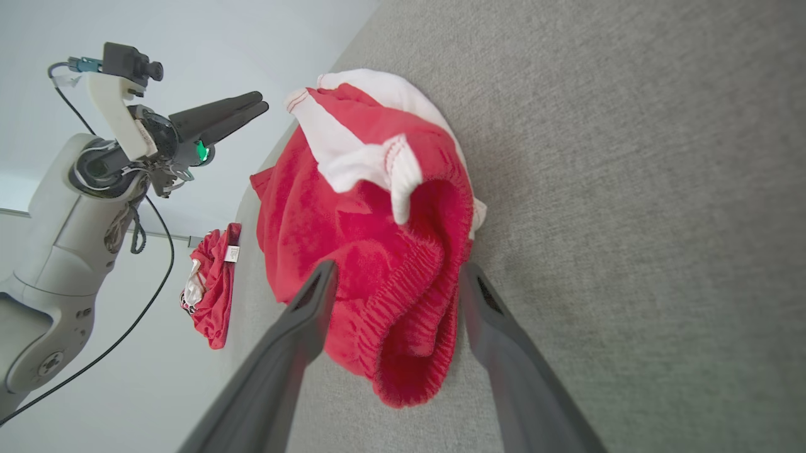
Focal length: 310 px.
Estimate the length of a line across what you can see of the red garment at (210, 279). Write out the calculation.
Real span ≈ 19.8 cm
Edges: (203, 335), (217, 230)
Apparent span = √((217 − 203)² + (335 − 230)²) = 106 px
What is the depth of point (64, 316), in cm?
26.6
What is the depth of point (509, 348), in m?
0.08
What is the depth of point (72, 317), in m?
0.27
